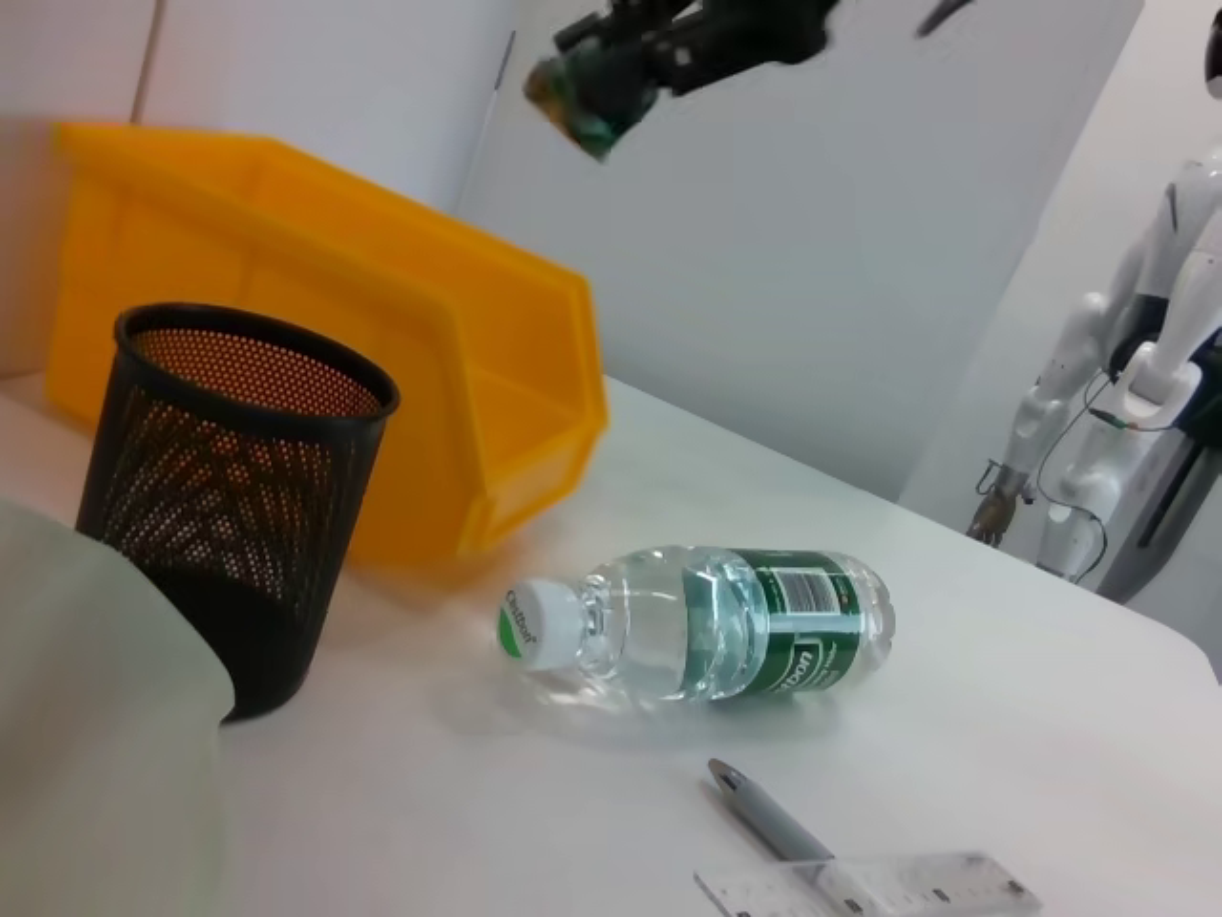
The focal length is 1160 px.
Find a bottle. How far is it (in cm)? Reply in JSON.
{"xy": [669, 621], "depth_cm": 42.8}
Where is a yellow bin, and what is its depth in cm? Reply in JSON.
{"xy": [180, 214], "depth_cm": 44.8}
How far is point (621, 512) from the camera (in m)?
0.623
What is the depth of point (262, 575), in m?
0.343
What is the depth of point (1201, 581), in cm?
189.0
